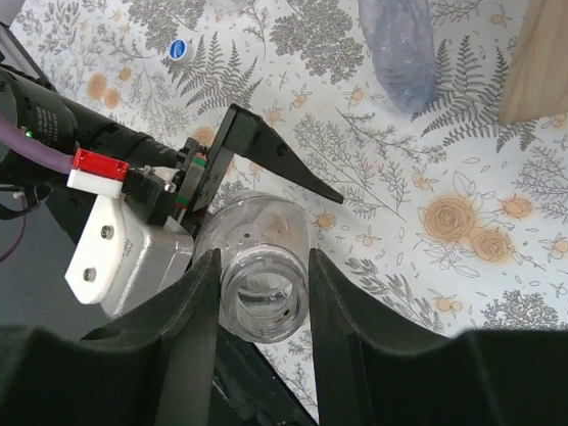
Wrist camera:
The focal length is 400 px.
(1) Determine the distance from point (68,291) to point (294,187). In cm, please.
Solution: 37.1 cm
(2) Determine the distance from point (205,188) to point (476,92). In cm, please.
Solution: 28.3 cm
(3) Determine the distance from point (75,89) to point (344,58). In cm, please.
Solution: 41.4 cm
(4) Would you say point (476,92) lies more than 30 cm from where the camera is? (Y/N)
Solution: Y.
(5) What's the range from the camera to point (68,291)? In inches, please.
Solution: Around 22.1 in.
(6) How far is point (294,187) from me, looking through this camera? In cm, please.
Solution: Roughly 43.5 cm.
